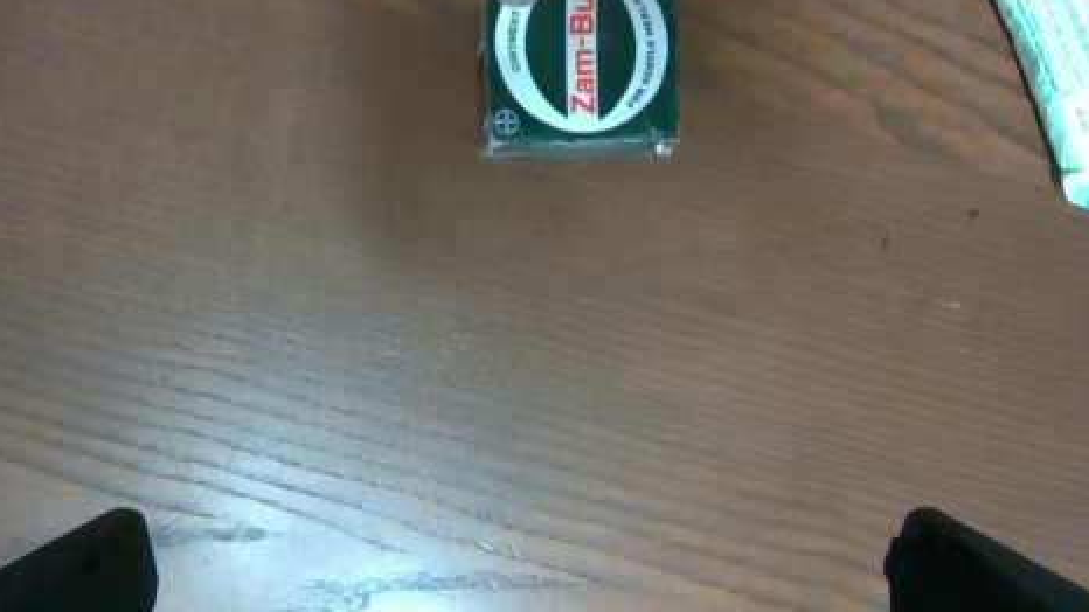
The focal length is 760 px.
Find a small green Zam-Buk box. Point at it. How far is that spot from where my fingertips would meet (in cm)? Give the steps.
Where the fingertips would meet: at (511, 555), depth ≈ 9.5 cm
Small green Zam-Buk box: at (583, 3), depth ≈ 23.8 cm
Forward = object depth - fingertip depth = 23.8 - 9.5 = 14.3 cm
Right of the fingertips ≈ 2.1 cm
Down from the fingertips ≈ -12.3 cm
Straight-line distance = √(forward² + right² + down²) = √(14.3² + 2.1² + (-12.3)²) = 19.0 cm
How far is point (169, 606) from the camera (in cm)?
25.0
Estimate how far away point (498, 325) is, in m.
0.262
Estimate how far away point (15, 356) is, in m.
0.241
